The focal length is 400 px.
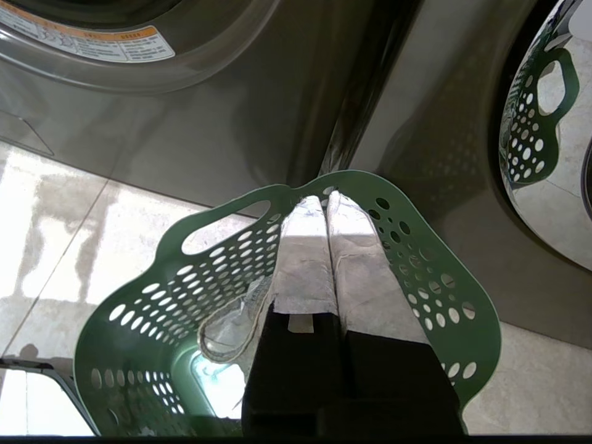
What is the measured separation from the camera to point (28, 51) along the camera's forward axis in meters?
0.488

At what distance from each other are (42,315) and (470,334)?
65.6 cm

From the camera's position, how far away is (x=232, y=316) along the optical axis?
0.676 meters

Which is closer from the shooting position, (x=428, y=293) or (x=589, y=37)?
(x=589, y=37)

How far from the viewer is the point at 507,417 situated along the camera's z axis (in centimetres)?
66.1

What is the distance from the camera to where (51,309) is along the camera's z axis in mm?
659

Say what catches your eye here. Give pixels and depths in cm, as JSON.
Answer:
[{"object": "basket", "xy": [438, 290], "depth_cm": 50.5}]

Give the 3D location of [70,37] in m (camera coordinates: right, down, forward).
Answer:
(-0.268, -0.220, 0.468)

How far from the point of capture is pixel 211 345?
66.3cm

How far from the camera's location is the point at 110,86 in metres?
0.482

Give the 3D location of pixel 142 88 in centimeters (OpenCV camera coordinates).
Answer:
(-18.1, -15.8, 46.9)

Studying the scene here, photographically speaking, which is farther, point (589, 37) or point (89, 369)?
point (89, 369)

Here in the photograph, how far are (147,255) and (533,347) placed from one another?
0.718 m

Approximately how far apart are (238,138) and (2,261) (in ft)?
1.604

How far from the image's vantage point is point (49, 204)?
2.398 ft

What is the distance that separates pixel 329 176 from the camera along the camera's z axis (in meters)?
0.449

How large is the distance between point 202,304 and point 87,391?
0.644 ft

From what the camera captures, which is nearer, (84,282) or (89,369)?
(89,369)
